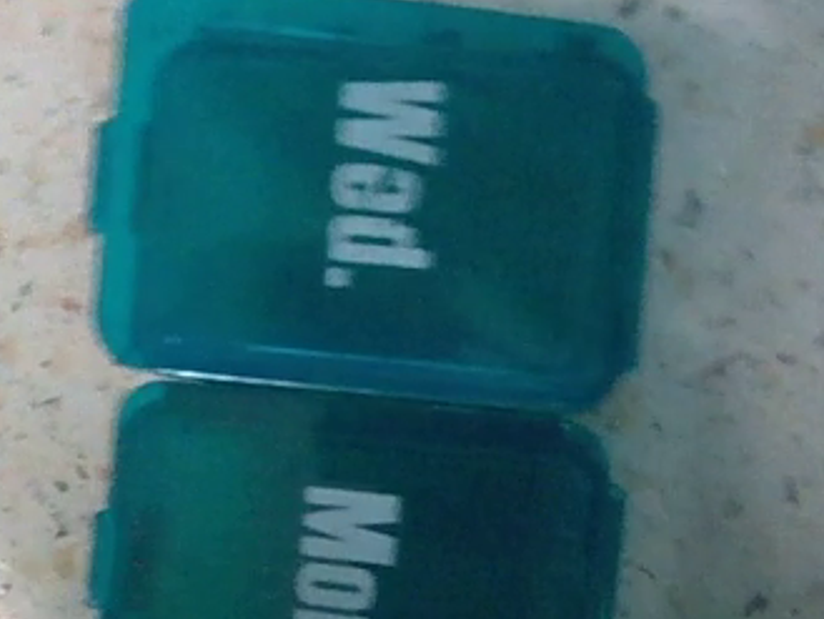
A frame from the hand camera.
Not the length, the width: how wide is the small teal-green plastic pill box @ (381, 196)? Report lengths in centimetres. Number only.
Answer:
3.2
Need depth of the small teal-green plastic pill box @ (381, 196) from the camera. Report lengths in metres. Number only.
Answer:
0.079
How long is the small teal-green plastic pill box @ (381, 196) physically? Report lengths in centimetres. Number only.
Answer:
4.6
